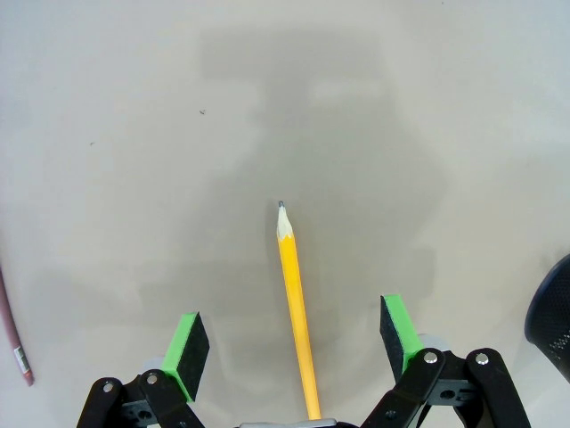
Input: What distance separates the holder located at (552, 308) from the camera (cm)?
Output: 15.4 centimeters
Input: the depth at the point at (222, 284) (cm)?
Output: 15.9 centimeters
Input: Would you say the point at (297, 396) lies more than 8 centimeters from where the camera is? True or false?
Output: True
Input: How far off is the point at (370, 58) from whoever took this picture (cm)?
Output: 12.7 centimeters
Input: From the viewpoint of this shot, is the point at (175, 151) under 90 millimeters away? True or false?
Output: False
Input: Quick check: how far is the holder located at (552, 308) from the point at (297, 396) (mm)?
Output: 179 millimeters
